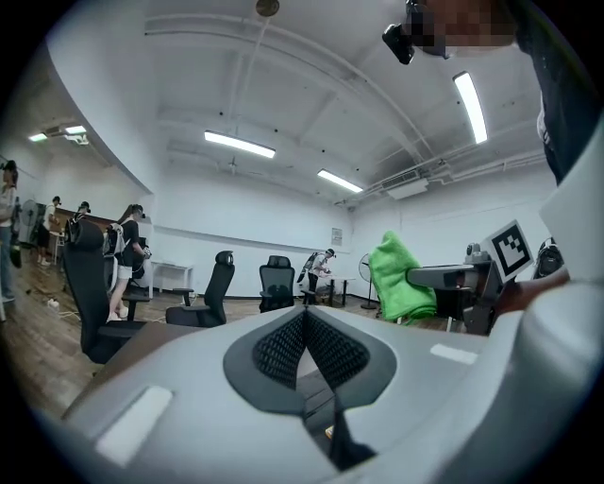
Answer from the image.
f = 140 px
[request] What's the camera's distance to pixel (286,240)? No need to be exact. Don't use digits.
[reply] Twelve feet.
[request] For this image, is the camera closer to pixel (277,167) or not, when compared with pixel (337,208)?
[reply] Yes.
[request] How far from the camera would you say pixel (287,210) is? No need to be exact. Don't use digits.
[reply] Twelve feet.
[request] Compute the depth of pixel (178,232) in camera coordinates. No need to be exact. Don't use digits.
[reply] Eight feet.
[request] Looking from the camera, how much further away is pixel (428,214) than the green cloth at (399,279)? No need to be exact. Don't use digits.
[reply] Eight feet.
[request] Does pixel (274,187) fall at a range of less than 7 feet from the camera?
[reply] No.
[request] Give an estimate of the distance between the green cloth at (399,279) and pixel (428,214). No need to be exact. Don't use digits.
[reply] Twelve feet.
